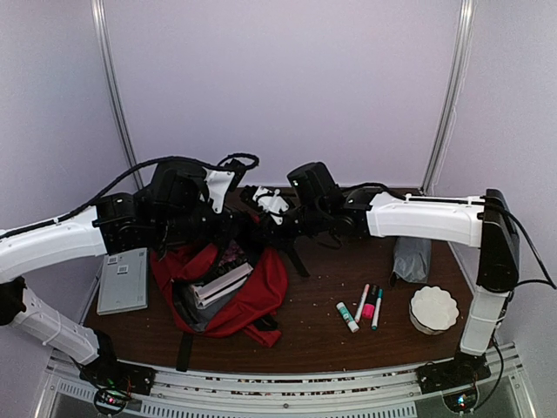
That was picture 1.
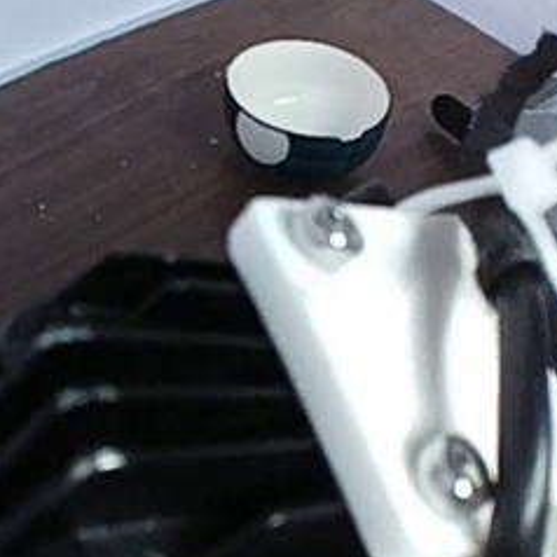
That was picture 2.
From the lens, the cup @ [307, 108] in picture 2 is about 20.2in away.
